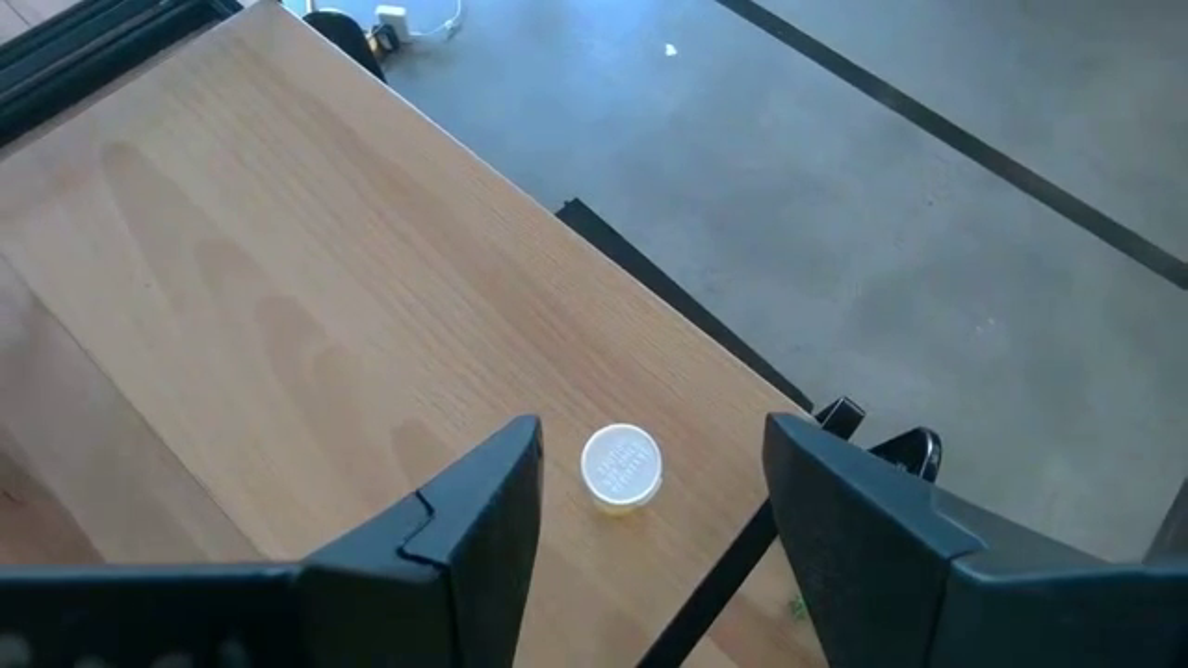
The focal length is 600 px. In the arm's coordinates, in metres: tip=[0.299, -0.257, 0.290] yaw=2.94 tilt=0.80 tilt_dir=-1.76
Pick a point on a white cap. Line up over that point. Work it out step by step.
White cap: at (620, 453)
Spot straight below the gripper: (632, 539)
Gap right in the image ≈ -0.006 m
Gap up in the image ≈ 0.019 m
Image right, in the arm's axes = (cos(yaw), sin(yaw)) = (cos(2.94), sin(2.94)) = (-0.980, 0.200)
Image up, in the arm's axes = (-sin(yaw), cos(yaw)) = (-0.200, -0.980)
Move = gap right × image right + gap up × image up = -0.006 × (-0.980, 0.200) + 0.019 × (-0.200, -0.980) = (0.002, -0.020) m
New position = tip + move = (0.299, -0.257) + (0.002, -0.020) = (0.301, -0.277) m
Distance to move = √(0.002² + (-0.020)²) = 0.02010 m
Already lined up (within 0.02 m)? 0.02010 ≥ 0.02, so no
